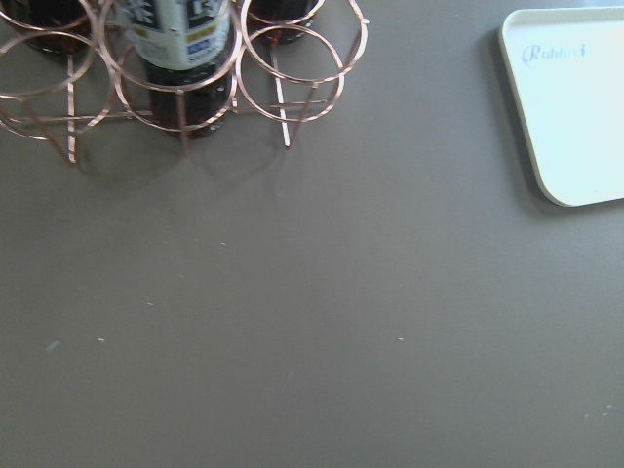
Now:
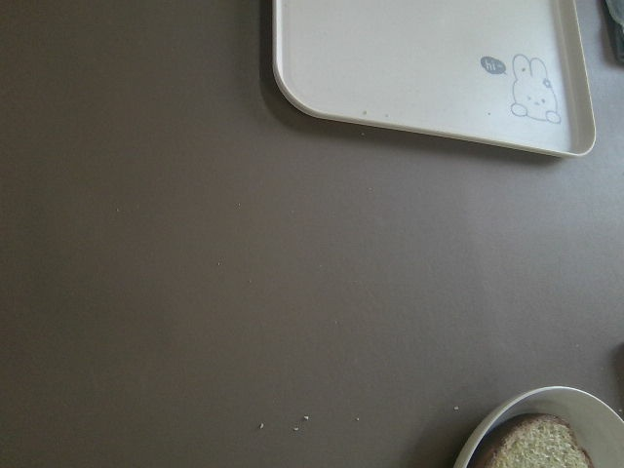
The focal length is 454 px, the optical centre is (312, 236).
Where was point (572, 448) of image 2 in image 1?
out of view
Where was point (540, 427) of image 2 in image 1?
out of view
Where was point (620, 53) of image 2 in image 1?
out of view
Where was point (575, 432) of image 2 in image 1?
out of view
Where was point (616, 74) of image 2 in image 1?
out of view
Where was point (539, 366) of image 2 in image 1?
out of view
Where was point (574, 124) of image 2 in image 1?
out of view
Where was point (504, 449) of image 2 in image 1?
out of view
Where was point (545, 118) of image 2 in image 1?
out of view
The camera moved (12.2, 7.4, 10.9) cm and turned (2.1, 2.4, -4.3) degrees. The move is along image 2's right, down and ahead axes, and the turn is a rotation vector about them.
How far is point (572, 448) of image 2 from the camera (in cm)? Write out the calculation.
Match in image 1: out of view, so can't triangulate
Depth by eye ≈ 31.8 cm
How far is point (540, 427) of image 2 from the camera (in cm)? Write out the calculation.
Match in image 1: out of view, so can't triangulate
Depth by eye ≈ 30.8 cm
